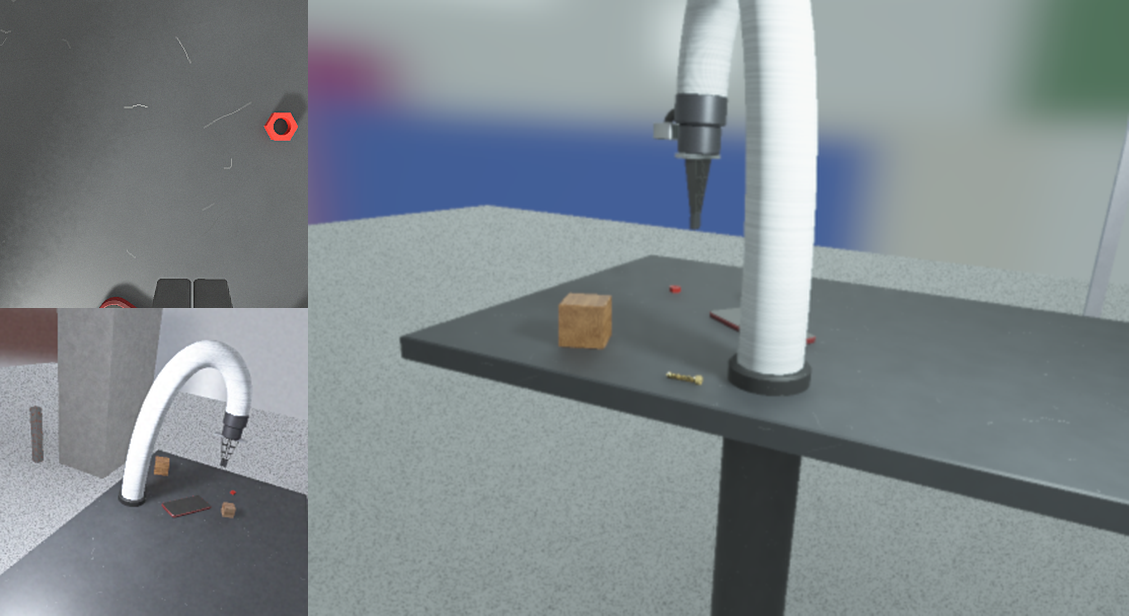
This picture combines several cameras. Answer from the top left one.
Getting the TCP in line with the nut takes 0.057 m right and 0.056 m up.
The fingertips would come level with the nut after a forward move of 0.107 m.
